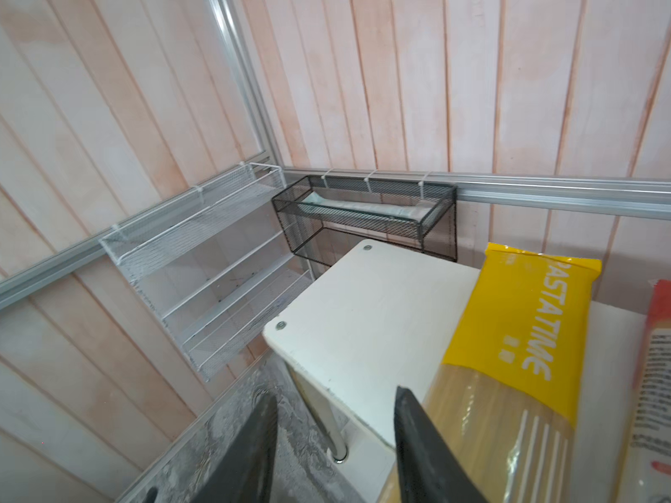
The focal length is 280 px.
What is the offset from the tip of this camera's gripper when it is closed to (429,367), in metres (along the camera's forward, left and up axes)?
(0.144, -0.081, -0.043)

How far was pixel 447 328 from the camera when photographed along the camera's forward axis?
0.266 metres

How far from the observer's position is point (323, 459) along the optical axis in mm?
527

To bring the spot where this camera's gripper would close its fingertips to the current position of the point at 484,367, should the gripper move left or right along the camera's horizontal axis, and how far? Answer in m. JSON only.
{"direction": "right", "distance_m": 0.106}

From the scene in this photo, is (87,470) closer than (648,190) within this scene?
No

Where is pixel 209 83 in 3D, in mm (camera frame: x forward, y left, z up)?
(583, 266, 332)

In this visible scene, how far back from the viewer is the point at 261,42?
56.7 centimetres

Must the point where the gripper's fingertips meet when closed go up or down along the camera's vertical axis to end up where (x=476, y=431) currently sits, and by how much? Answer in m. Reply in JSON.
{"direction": "down", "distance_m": 0.052}

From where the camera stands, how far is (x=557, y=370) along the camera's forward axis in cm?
18.9

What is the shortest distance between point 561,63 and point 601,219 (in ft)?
0.621

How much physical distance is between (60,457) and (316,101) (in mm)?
808

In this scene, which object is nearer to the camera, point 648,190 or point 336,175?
point 648,190

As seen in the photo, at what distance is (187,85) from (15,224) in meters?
0.363

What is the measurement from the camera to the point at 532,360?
196 millimetres

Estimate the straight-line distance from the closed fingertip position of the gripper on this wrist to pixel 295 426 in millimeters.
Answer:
578

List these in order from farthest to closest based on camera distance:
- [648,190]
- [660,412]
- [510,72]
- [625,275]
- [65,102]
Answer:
[65,102]
[625,275]
[510,72]
[648,190]
[660,412]

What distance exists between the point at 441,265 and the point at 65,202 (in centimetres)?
60.1

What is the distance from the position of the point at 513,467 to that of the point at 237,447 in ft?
0.523

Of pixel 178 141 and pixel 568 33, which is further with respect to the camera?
pixel 178 141

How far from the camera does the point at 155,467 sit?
0.621 metres

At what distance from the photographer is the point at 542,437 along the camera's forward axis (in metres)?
0.163

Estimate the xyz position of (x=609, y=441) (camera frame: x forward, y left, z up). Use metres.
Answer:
(0.176, -0.167, -0.108)

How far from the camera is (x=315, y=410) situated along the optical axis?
1.289ft

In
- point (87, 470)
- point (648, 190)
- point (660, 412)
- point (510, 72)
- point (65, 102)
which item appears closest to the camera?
point (660, 412)

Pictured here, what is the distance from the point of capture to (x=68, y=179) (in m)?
0.460

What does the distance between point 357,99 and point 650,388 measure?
0.494 meters

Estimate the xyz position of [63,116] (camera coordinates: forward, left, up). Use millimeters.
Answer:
(441, 440, 205)
